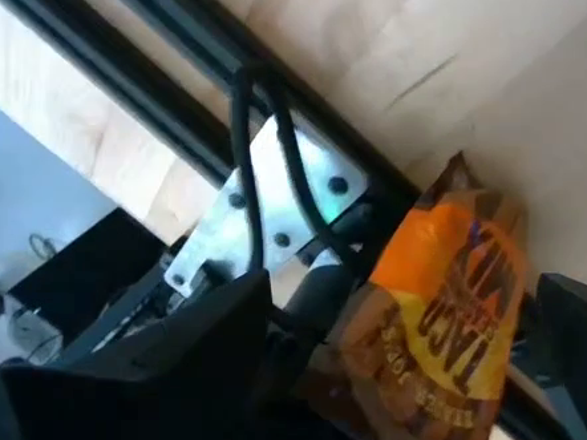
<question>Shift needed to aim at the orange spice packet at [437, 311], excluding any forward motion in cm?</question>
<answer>right 1.7, down 2.1</answer>
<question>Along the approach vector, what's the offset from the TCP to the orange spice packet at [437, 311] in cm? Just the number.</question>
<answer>2.5</answer>
